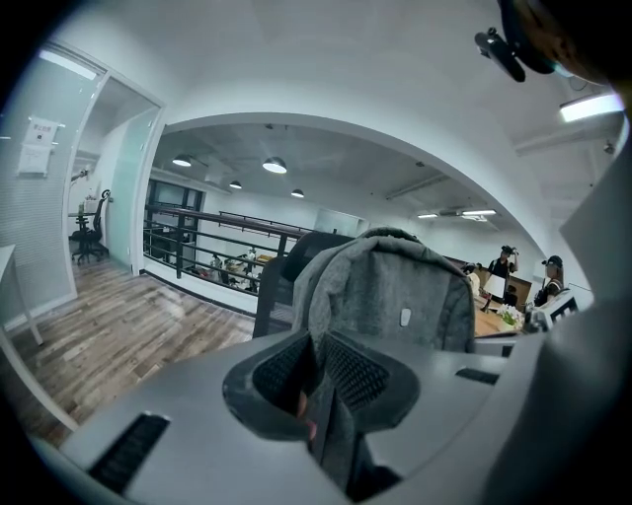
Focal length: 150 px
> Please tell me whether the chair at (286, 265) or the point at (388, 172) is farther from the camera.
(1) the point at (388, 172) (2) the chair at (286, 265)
1
